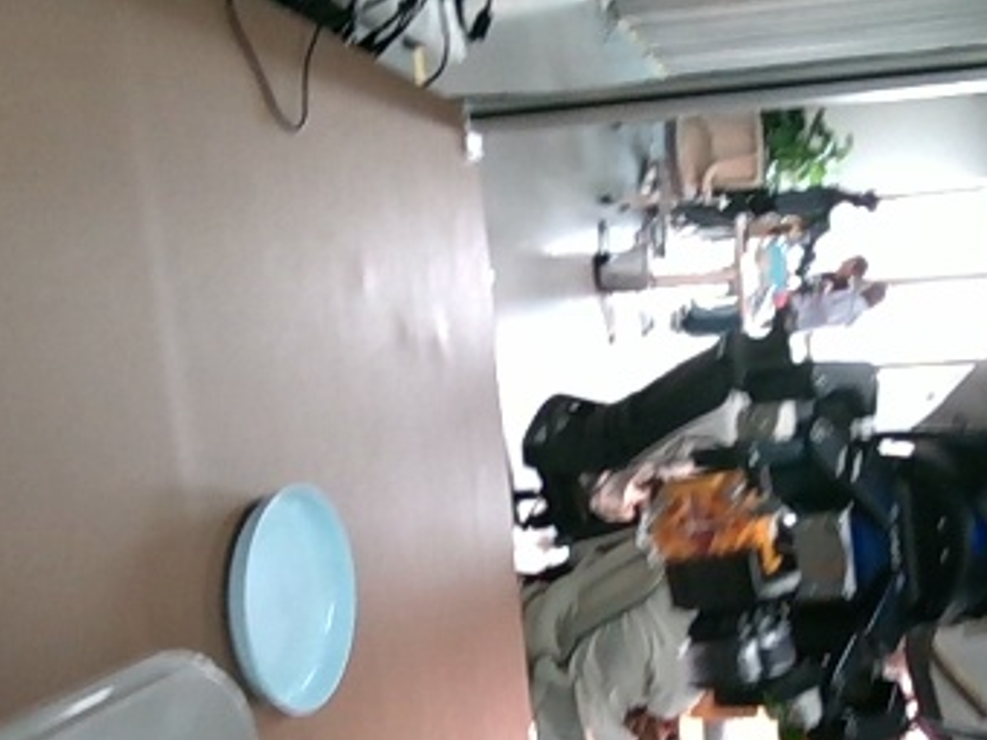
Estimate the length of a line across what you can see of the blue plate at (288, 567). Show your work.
Actual span: about 18.3 cm
Edge pixels: (291, 486), (291, 712)
Span in pixels = 712 - 486 = 226 px
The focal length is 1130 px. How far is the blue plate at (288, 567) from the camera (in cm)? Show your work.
Distance = focal length * actual span / span in pixels = 1130 * 18.3 / 226 = 91.5 cm
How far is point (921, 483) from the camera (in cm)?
36.7
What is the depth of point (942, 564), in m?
0.361
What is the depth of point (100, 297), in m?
0.711
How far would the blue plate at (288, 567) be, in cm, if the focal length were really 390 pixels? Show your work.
Distance = focal length * actual span / span in pixels = 390 * 18.3 / 226 = 31.6 cm
